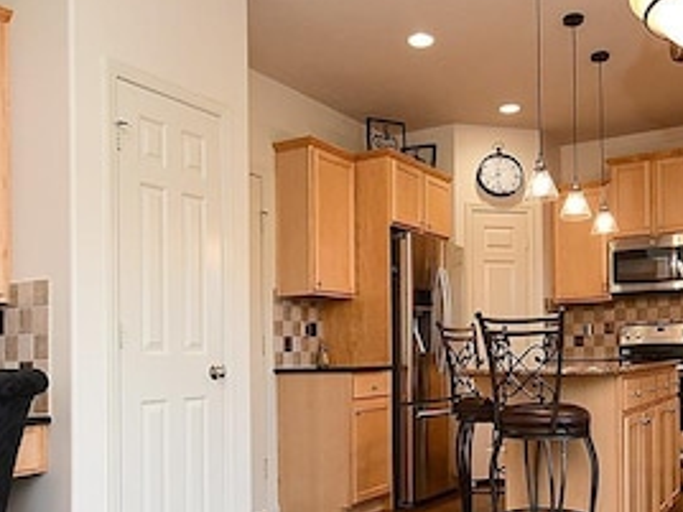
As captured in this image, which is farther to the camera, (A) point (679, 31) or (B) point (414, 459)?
(B) point (414, 459)

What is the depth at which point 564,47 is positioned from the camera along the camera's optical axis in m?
4.51

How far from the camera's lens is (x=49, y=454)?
293cm

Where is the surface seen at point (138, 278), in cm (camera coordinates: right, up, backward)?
(-80, -10, -321)

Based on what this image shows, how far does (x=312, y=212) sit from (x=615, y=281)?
256 centimetres

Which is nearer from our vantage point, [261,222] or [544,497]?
[544,497]

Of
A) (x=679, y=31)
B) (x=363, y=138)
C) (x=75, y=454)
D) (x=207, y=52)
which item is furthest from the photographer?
(x=363, y=138)

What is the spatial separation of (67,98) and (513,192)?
3.83 metres

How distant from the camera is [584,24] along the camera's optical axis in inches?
165

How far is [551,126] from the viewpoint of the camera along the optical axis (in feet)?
19.6

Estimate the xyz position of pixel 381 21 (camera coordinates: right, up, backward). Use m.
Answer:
(0.24, 1.25, -4.21)

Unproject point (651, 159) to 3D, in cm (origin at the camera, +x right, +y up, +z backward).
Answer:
(241, 74, -573)

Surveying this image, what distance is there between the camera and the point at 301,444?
4740 millimetres

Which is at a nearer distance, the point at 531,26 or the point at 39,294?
the point at 39,294

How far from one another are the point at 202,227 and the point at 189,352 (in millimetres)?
564

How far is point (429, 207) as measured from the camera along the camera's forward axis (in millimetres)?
5544

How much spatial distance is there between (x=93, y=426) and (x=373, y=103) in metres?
3.31

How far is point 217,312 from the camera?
3.57 meters

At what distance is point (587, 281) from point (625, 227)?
509 millimetres

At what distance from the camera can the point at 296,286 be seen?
486 cm

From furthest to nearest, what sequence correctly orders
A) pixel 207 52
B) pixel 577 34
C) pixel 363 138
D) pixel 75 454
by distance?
pixel 363 138
pixel 577 34
pixel 207 52
pixel 75 454

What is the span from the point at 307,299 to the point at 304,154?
98 cm

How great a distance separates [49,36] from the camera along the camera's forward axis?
3102 mm
